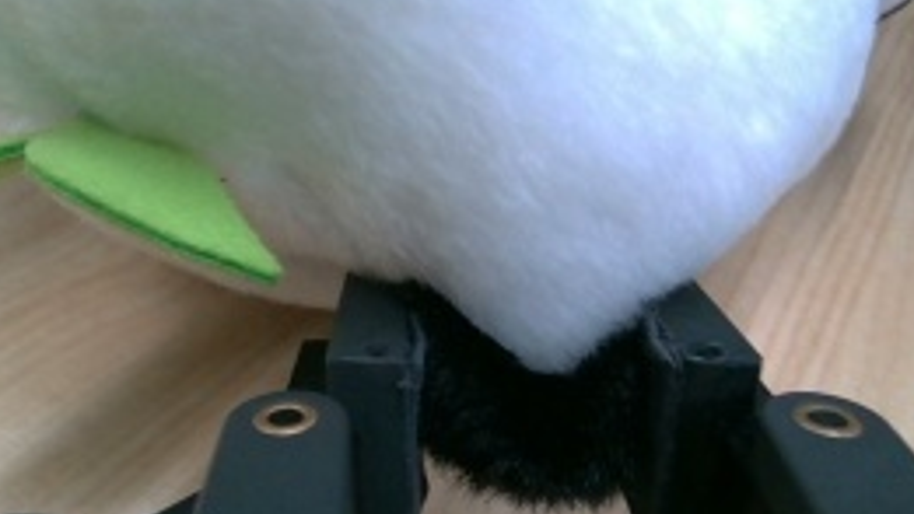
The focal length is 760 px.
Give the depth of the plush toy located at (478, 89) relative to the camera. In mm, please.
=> 75
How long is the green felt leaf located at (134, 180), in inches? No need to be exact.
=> 1
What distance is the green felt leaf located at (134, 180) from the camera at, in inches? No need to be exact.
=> 3
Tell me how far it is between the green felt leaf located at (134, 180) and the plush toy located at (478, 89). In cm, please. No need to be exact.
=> 4
